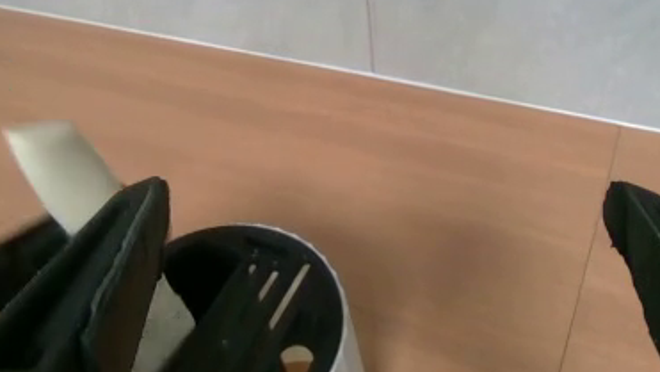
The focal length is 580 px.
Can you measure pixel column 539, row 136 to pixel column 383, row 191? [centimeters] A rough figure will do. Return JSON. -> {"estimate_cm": 19}
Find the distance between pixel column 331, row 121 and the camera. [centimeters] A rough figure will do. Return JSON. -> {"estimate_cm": 75}
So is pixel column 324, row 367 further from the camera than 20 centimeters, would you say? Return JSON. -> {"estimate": true}
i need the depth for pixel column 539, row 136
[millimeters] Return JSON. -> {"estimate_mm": 664}
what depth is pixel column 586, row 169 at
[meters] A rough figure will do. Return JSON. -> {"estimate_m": 0.63}
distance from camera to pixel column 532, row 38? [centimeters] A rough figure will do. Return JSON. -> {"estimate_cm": 64}
